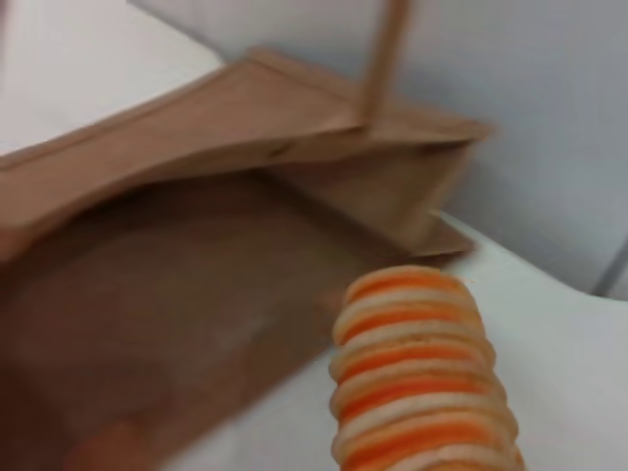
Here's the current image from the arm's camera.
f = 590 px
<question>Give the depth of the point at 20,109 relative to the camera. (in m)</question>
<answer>About 0.461 m.</answer>
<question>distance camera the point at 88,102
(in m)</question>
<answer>About 0.475 m.</answer>
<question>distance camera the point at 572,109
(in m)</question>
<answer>About 0.345 m.</answer>
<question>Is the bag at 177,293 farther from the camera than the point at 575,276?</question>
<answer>No.</answer>
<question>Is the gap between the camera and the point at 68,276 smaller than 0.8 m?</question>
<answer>Yes.</answer>
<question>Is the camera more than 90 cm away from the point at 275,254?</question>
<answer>No.</answer>
